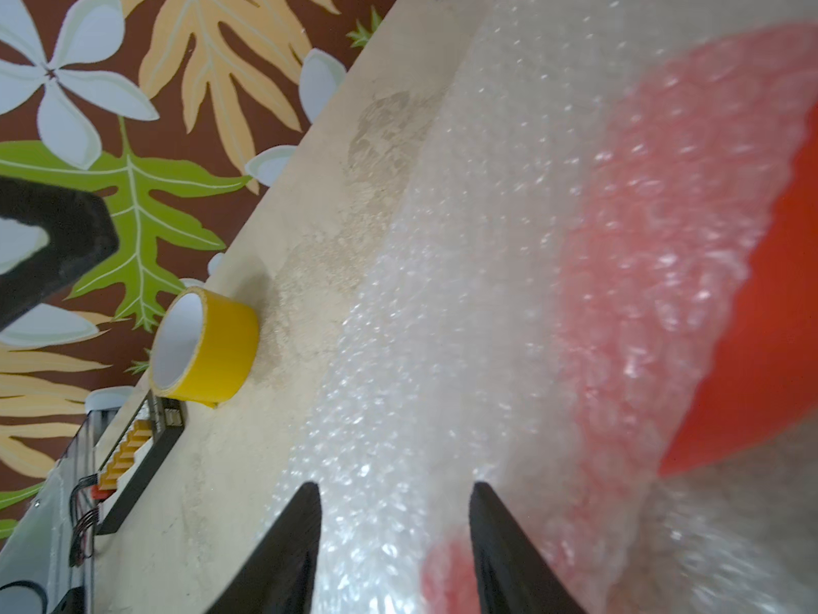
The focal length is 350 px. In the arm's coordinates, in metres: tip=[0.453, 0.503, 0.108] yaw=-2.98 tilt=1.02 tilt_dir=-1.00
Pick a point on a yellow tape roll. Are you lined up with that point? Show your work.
Yellow tape roll: at (206, 346)
Spot straight below the gripper: (497, 494)
Error right in the image ≈ -0.207 m
Error up in the image ≈ 0.092 m
Image right, in the arm's axes = (cos(yaw), sin(yaw)) = (cos(-2.98), sin(-2.98)) = (-0.987, -0.161)
Image up, in the arm's axes = (-sin(yaw), cos(yaw)) = (0.161, -0.987)
Move = error right × image right + error up × image up = -0.207 × (-0.987, -0.161) + 0.092 × (0.161, -0.987) = (0.219, -0.057) m
Target = tip + move = (0.453, 0.503) + (0.219, -0.057) = (0.672, 0.446) m
Length of the move = √(0.219² + (-0.057)²) = 0.226 m
Lined up (within 0.02 m)? 0.226 ≥ 0.02, so no
